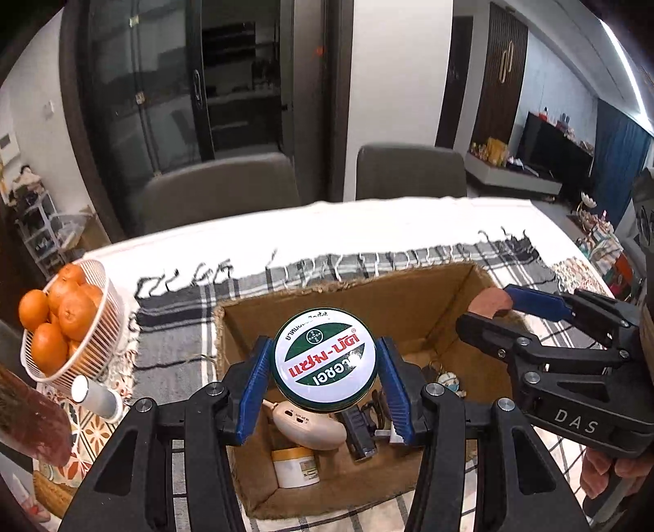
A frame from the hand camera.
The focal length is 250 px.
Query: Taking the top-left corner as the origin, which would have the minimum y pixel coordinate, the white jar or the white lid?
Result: the white lid
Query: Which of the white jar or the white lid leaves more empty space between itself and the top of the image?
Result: the white jar
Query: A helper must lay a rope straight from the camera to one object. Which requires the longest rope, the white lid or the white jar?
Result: the white jar
